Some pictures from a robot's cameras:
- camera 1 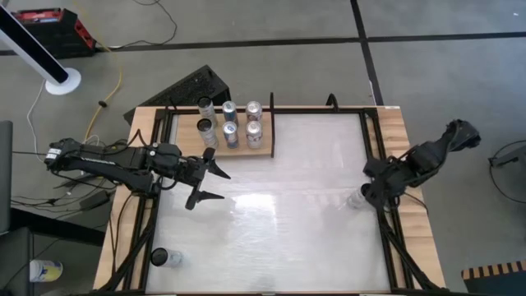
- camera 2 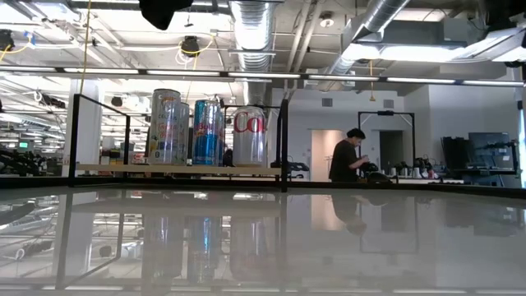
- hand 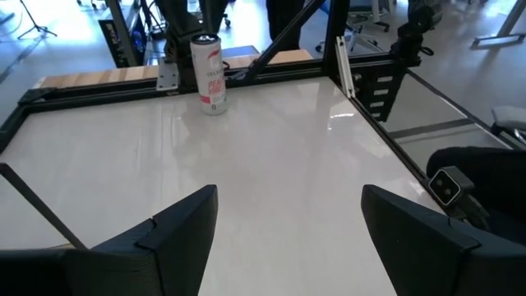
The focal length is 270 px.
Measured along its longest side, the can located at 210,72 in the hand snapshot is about 166 mm.
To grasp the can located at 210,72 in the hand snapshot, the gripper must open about 57 mm.
